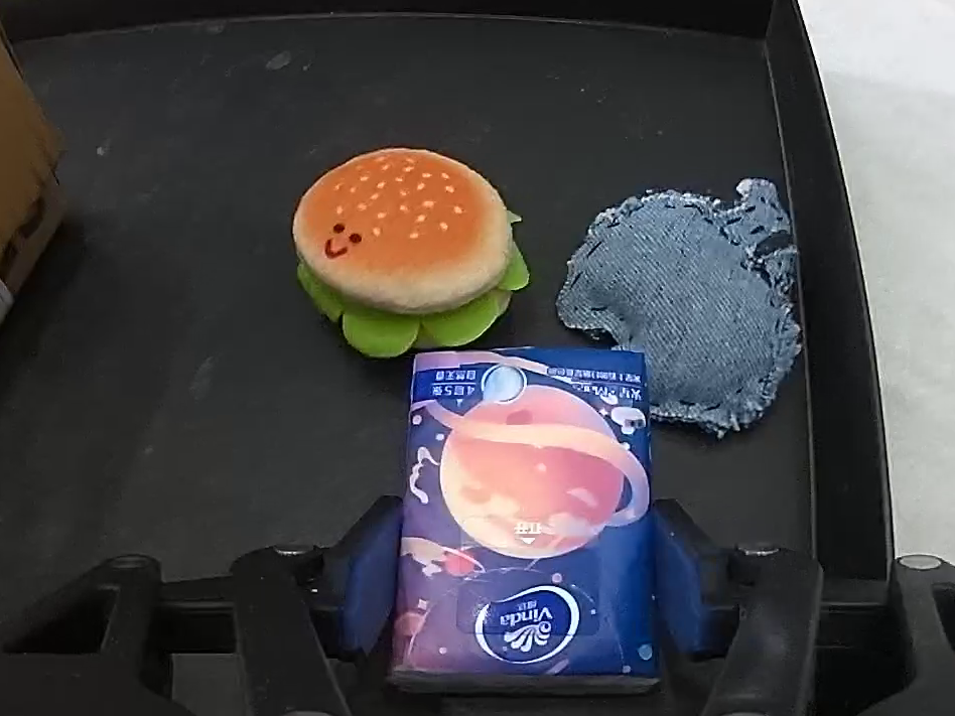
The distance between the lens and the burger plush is six inches.
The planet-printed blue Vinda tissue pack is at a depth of five inches.
